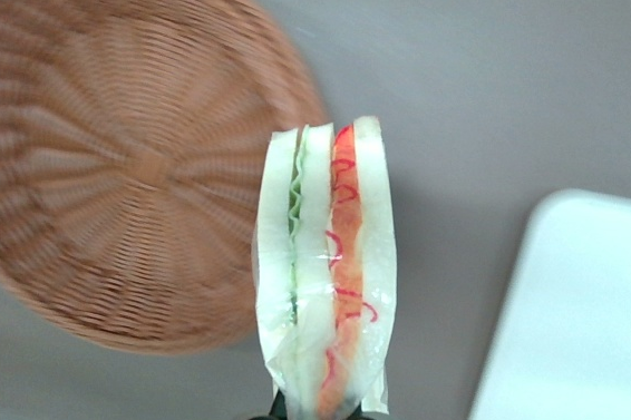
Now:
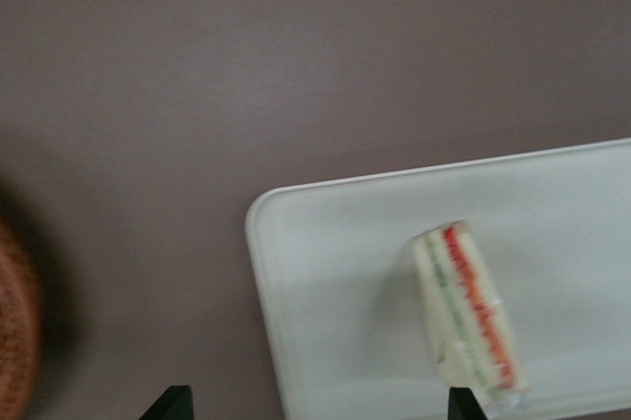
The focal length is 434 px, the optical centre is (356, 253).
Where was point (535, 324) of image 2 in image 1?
out of view
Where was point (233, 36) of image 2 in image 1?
[610, 27]
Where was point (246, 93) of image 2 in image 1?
[593, 88]
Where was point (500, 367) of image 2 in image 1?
out of view
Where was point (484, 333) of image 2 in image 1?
out of view
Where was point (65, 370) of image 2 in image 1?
hidden
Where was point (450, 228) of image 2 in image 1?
out of view
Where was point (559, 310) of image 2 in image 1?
out of view
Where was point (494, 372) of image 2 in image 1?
out of view
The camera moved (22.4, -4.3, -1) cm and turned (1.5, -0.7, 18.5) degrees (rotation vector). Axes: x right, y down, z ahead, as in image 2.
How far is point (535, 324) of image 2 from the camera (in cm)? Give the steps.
Same point in image 1: out of view, so can't triangulate
Estimated depth ≈ 40.9 cm
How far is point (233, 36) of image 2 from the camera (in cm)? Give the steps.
Same point in image 1: (610, 27)
Lens distortion: small
With the camera's turn undone = (610, 27) rotated by (-1.5, 0.7, -18.5) degrees = (531, -29)
Disparity in x = 531 - 233 = 298 px
Pixels from centre = 531 - 356 = 175 px
Depth = (focal length × move right - pixels from centre × move ahead) / disparity = (434 × 22.4 - 175 × (-1)) / 298 = (9721.6 - (-175)) / 298 = 9896.6 / 298 = 33.2 cm
